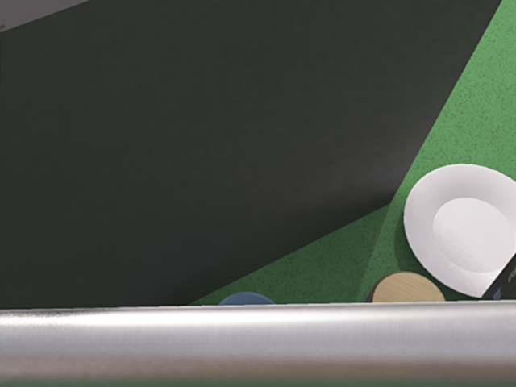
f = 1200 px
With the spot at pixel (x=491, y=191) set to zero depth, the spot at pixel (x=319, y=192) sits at -0.18m.
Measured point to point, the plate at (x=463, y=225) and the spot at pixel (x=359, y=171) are 0.20m apart.
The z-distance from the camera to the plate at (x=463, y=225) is 1.33m.
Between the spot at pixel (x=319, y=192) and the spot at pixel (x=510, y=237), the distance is 0.28m.
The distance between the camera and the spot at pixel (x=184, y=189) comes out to 0.98m.
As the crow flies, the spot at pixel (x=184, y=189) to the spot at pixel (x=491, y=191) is 0.49m.
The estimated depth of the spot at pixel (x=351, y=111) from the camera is 1.05m.
